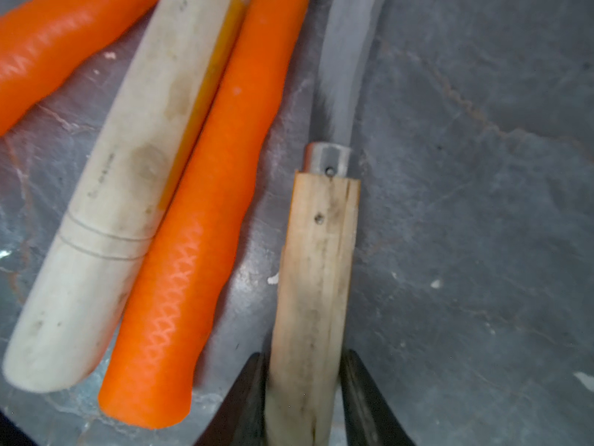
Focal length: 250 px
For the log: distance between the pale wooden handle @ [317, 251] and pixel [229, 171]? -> 3.6 centimetres
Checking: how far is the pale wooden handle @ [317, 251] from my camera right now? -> 7.3 centimetres
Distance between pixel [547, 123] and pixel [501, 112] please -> 1.5 centimetres
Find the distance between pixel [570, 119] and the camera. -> 7.7 centimetres
